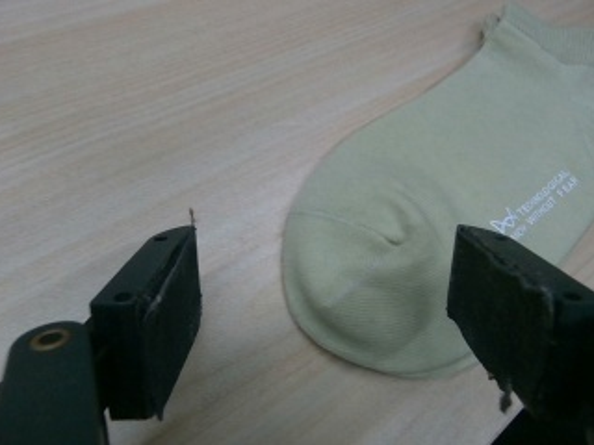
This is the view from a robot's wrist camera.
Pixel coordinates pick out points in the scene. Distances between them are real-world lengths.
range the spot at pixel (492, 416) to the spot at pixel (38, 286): 5 in.
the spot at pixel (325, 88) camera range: 6 in.
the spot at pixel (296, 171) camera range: 5 in.
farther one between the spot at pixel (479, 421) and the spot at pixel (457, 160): The spot at pixel (457, 160).
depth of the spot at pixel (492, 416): 4 in.
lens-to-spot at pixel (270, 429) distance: 4 in.
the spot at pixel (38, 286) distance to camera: 4 in.
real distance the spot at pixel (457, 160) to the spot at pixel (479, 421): 4 in.
